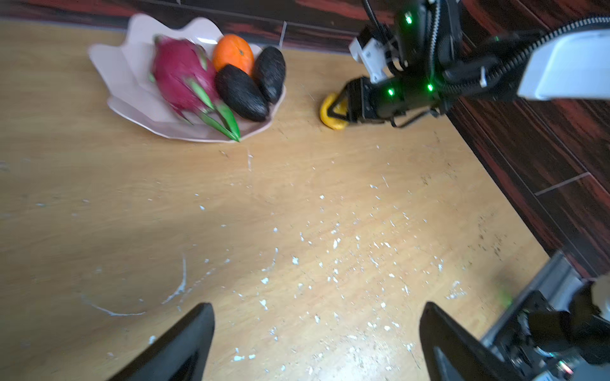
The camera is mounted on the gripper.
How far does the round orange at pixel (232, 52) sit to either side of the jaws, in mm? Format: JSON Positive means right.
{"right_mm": -117}
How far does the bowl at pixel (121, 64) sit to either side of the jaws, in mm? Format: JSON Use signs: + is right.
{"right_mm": -256}
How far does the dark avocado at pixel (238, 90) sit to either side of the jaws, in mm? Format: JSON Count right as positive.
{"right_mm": -98}
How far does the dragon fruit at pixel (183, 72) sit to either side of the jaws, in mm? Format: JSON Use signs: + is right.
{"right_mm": -166}
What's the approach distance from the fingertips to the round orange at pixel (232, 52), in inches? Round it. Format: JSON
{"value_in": 12}
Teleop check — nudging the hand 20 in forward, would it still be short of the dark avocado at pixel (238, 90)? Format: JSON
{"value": false}
